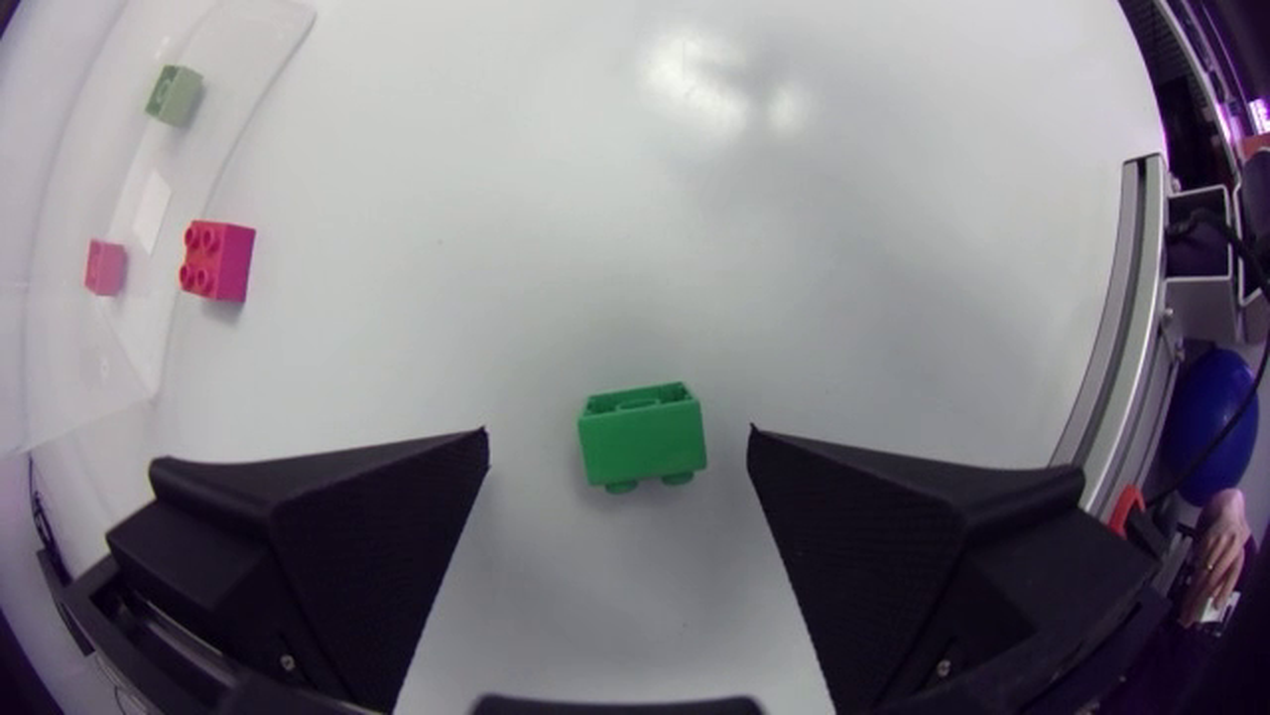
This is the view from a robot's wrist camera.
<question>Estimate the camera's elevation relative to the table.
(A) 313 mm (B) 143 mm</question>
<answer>B</answer>
